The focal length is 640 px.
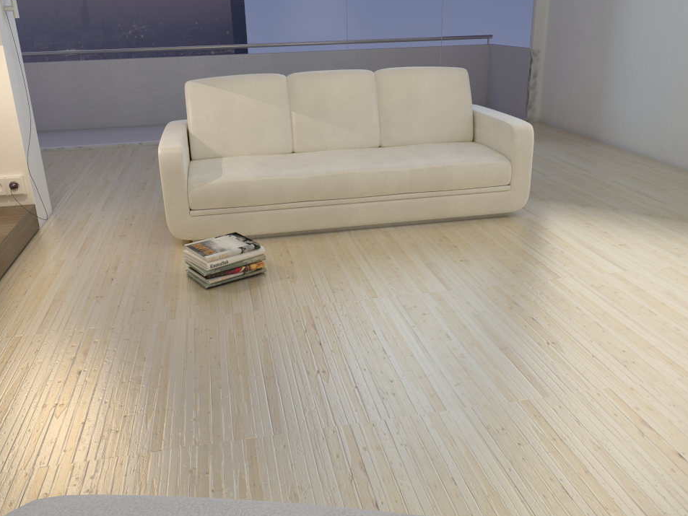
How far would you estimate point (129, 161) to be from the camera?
226 inches

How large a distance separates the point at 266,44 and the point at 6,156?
3.20 m

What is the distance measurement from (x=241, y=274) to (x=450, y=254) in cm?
110

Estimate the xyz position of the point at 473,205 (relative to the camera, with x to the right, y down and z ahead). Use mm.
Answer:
(782, -317, 3860)

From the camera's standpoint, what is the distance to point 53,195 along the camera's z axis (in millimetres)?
4706

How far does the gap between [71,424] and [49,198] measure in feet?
8.55

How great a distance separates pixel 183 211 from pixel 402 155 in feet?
4.46

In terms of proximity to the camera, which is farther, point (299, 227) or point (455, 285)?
point (299, 227)

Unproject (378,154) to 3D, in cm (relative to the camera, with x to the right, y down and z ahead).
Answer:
(21, -64, 395)

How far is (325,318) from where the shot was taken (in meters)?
2.72

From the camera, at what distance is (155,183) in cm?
495

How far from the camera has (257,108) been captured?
13.1ft

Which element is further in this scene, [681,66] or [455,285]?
[681,66]

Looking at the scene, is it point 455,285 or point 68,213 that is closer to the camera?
point 455,285

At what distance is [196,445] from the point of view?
1.94m

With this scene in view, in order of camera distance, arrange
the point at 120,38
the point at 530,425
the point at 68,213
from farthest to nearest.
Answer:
1. the point at 120,38
2. the point at 68,213
3. the point at 530,425

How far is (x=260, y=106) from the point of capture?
4.00 m

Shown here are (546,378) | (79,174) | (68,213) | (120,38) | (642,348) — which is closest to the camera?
(546,378)

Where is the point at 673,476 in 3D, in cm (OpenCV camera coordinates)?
(90, 60, 177)

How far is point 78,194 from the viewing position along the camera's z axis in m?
4.71

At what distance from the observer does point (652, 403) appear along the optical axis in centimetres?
210

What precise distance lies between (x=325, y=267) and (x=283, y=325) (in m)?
0.66

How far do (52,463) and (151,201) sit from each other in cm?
283
